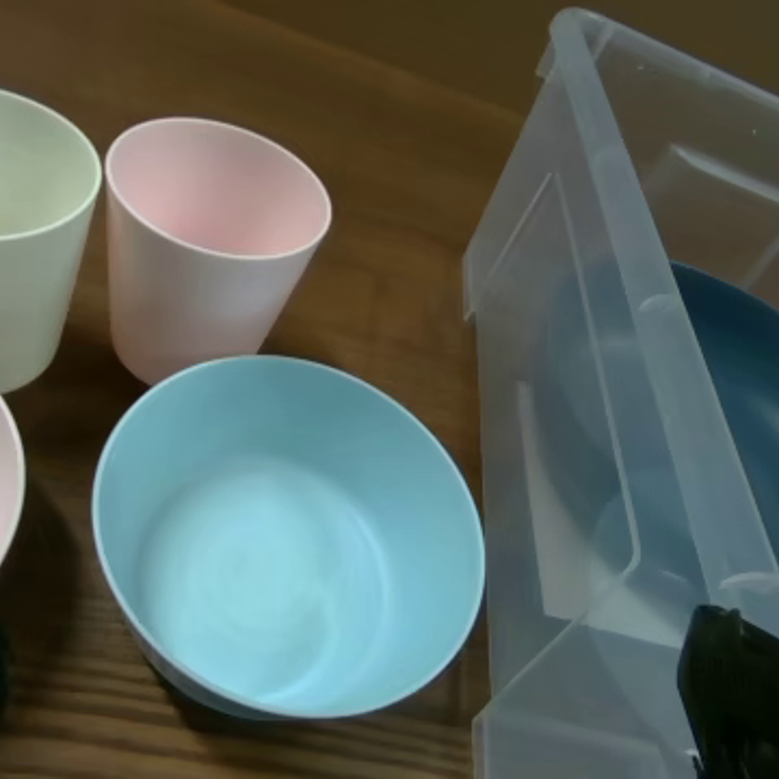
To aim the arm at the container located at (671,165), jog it 17.0 cm right and 1.7 cm up.
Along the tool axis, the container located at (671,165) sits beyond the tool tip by 31.2 cm.
